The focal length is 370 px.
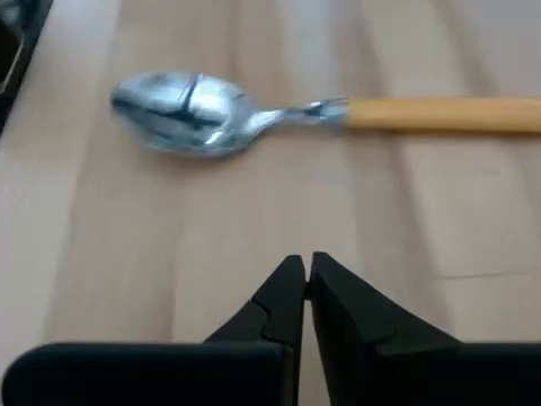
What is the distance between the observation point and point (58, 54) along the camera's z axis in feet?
0.640

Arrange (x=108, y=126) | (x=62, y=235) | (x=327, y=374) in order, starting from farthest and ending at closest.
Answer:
(x=108, y=126), (x=62, y=235), (x=327, y=374)

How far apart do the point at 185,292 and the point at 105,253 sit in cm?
3.6

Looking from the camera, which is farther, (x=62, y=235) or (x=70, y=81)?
(x=70, y=81)

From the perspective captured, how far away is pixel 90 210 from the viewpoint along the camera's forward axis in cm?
14.8

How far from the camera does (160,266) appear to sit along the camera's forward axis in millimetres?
135

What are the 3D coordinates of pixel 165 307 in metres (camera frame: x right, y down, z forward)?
(-0.037, 0.037, 0.127)

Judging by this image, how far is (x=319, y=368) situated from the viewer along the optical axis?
11.6 centimetres

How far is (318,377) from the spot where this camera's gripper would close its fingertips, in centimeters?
3.7

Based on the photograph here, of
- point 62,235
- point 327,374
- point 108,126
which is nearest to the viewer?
point 327,374

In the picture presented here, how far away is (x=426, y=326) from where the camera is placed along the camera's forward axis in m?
0.063

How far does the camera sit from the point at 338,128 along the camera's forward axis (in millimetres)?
162

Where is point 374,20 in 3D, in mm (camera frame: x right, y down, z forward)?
(56, -97, 195)

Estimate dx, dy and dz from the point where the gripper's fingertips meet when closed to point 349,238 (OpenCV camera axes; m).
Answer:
(0.020, -0.006, 0.027)

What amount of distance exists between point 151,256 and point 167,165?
0.042 metres

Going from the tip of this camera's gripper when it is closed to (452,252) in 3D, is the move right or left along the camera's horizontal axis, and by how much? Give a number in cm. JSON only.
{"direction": "right", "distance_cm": 5.6}

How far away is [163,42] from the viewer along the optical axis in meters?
0.196

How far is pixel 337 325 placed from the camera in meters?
0.076

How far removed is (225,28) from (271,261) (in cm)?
13.5

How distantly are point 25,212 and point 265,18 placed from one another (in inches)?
6.05

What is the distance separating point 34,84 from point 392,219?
0.188 metres

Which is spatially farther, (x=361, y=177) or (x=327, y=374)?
(x=361, y=177)

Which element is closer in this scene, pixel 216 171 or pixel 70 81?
pixel 216 171

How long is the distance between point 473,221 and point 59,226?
162mm

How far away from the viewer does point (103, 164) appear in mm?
159

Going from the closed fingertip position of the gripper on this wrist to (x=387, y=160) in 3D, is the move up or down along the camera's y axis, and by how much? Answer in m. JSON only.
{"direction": "up", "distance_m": 0.037}

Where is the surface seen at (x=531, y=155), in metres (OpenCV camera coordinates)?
(0.108, -0.020, 0.150)
